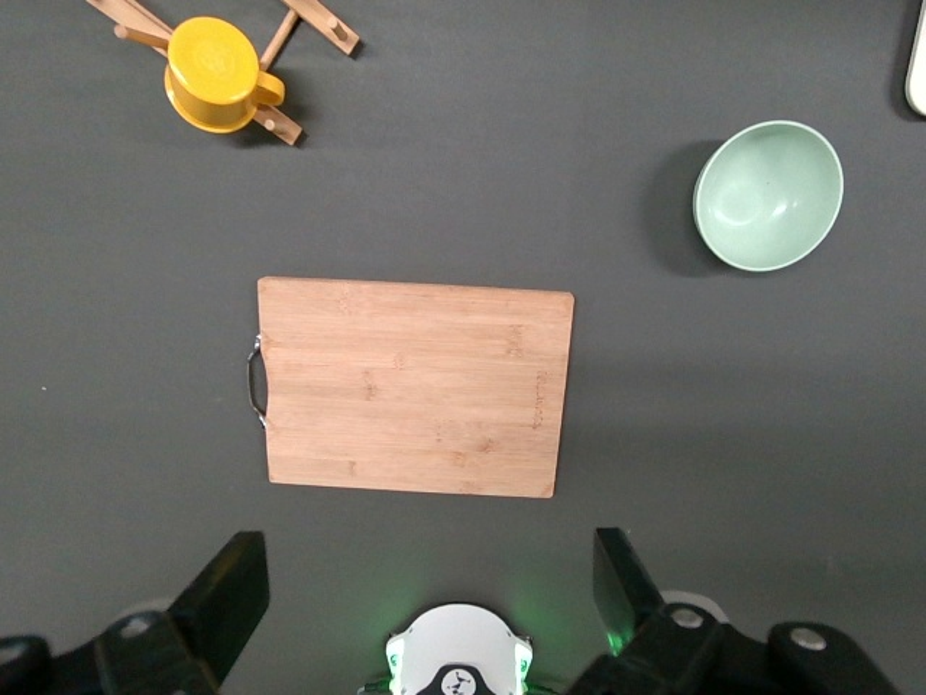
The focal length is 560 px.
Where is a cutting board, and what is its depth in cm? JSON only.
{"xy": [407, 387], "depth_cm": 61.4}
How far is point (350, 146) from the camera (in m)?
0.56
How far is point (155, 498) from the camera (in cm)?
67.0
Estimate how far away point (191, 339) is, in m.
0.62
